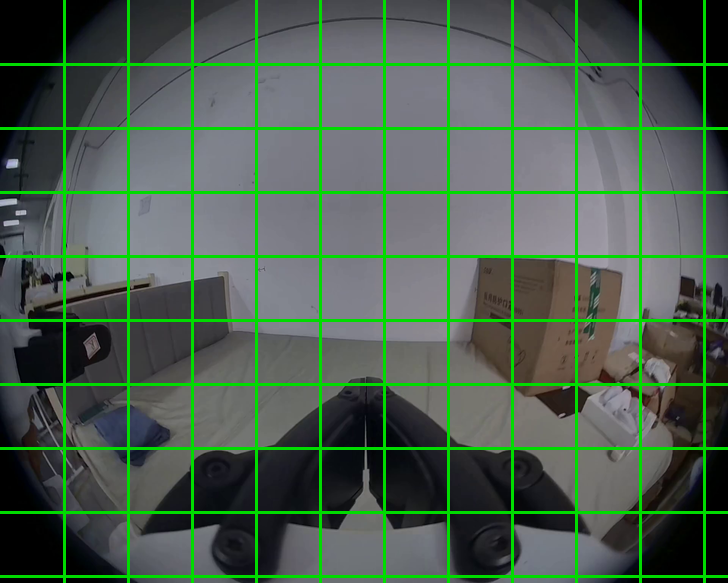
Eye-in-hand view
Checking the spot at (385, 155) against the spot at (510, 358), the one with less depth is the spot at (510, 358).
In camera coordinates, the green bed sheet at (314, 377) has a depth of 30 in.
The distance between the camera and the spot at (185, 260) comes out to 48 in.
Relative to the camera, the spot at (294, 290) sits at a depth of 47 in.
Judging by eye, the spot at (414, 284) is 45 in from the camera.
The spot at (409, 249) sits 44 in from the camera.
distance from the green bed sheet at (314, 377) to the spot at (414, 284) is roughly 28 in
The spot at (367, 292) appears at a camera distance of 46 in.
